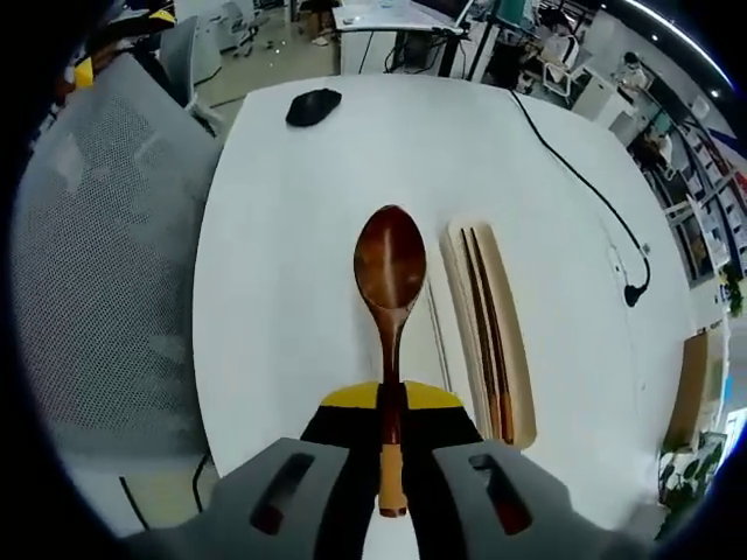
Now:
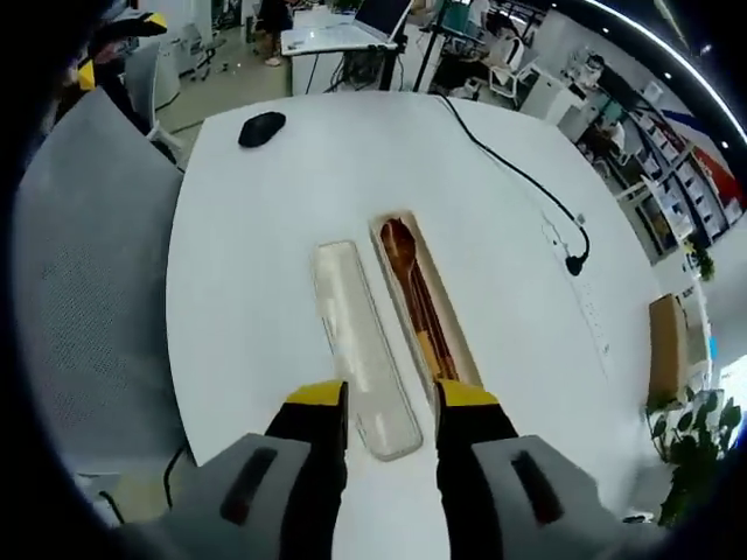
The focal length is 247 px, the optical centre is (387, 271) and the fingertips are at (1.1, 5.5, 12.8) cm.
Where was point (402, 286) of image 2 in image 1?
[471, 297]
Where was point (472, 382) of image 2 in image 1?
[523, 409]
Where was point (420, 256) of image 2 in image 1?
[490, 267]
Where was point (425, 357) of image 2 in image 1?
[482, 377]
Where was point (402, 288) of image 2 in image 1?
[471, 300]
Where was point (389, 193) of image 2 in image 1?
[452, 192]
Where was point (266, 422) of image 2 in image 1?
[301, 427]
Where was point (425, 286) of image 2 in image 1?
[491, 297]
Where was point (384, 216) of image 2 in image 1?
[460, 222]
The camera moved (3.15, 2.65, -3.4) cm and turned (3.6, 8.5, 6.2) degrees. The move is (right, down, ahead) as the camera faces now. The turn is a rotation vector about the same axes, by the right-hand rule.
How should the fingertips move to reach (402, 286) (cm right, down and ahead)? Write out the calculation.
Same point in image 1: (471, 297)
Lens distortion: too large to triangulate
Depth by eye ~ 26.3 cm
Right of the camera = (x - centre x) * depth / focal length = (402 - 387) * 26.3 / 247 = 1.6 cm
Down from the camera = (y - centre y) * depth / focal length = (286 - 271) * 26.3 / 247 = 1.6 cm
Offset = (right, down, depth) - fingertips = (1.6, 1.6, 26.3) - (1.1, 5.5, 12.8) = (0.5, -3.9, 13.5) cm
Would closing now pinch that exact spot? no
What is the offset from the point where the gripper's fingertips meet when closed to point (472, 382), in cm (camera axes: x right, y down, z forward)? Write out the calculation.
Same point in image 1: (523, 409)
Lens distortion: too large to triangulate
Depth by eye ~ 22.2 cm
Right of the camera ~ 8.6 cm
Down from the camera ~ 11.2 cm
Offset = (right, down, depth) - fingertips = (8.6, 11.2, 22.2) - (1.1, 5.5, 12.8) = (7.5, 5.7, 9.4) cm
Would closing now pinch that exact spot? no
